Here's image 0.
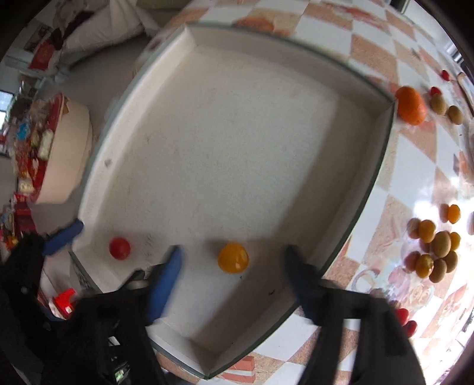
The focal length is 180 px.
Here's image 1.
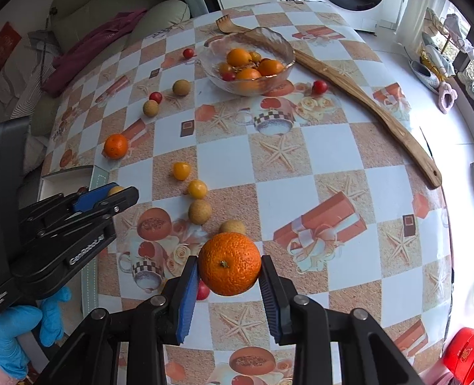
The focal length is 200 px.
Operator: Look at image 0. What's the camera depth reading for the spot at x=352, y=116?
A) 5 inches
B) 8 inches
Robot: A
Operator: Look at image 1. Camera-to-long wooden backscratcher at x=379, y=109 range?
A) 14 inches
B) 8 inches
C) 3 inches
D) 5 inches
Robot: B
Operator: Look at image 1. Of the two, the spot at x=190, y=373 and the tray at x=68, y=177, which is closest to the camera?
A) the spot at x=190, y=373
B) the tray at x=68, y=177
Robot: A
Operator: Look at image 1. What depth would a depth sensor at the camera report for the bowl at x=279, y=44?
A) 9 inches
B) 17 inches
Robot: A
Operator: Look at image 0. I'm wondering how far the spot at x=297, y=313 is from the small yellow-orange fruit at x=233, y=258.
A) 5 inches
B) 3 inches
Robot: B
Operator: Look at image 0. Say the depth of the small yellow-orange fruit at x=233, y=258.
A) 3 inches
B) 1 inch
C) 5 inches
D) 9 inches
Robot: C
